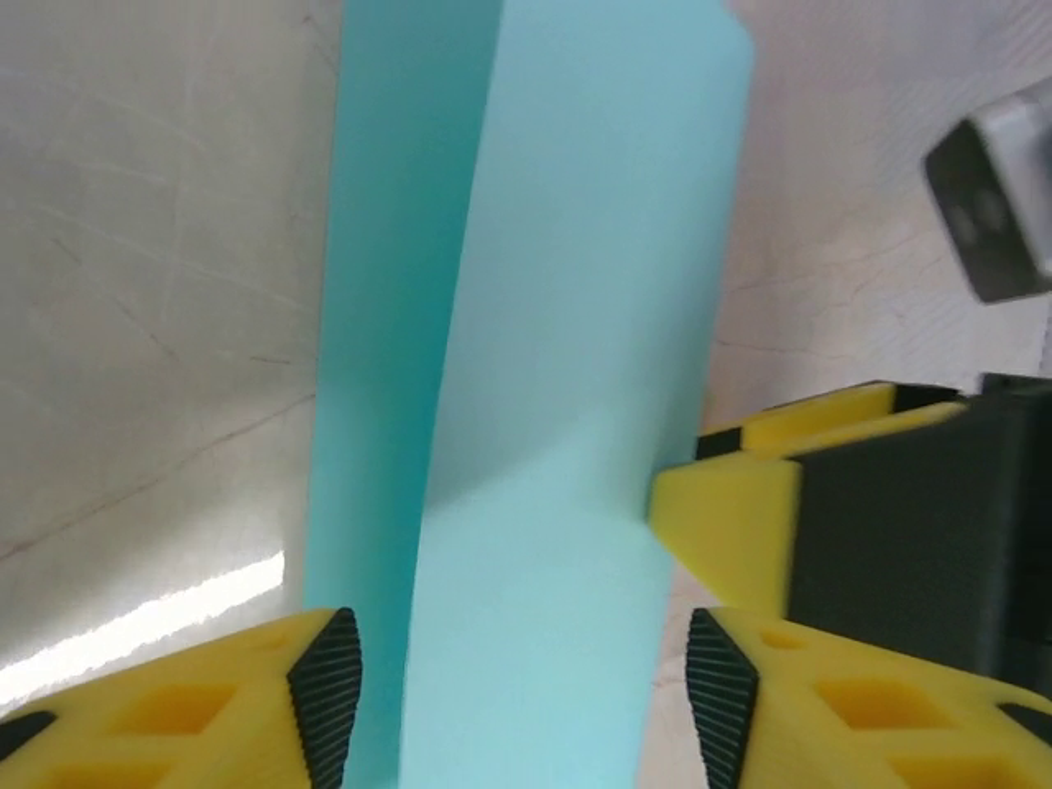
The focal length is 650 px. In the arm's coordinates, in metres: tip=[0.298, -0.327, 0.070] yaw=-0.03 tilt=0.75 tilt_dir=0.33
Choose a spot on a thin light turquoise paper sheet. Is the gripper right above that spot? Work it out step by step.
Thin light turquoise paper sheet: pixel (600, 165)
Spot straight below the gripper: (442, 589)
Gap right in the picture ≈ 0.032 m
Gap up in the picture ≈ 0.070 m
Picture right, in the arm's axes = (cos(yaw), sin(yaw)) = (cos(-0.03), sin(-0.03)) = (1.000, -0.030)
Picture up, in the arm's axes = (-sin(yaw), cos(yaw)) = (0.030, 1.000)
Move = gap right · picture right + gap up · picture up = 0.032 · (1.000, -0.030) + 0.070 · (0.030, 1.000) = (0.034, 0.069) m
New position = tip + move = (0.298, -0.327) + (0.034, 0.069) = (0.332, -0.258) m
Distance to move = √(0.034² + 0.069²) = 0.077 m
Lined up (within 0.02 m)? 0.077 ≥ 0.02, so no
